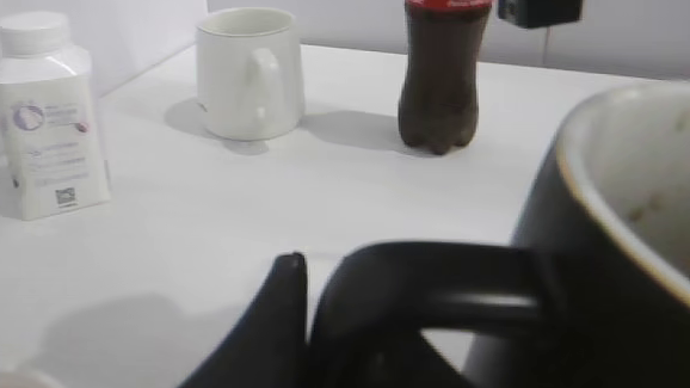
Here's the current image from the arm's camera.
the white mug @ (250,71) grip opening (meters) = 0.086
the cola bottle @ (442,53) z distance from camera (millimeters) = 425
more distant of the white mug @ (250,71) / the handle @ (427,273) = white mug
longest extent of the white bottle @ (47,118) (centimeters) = 12.9
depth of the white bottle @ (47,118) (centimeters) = 36.1
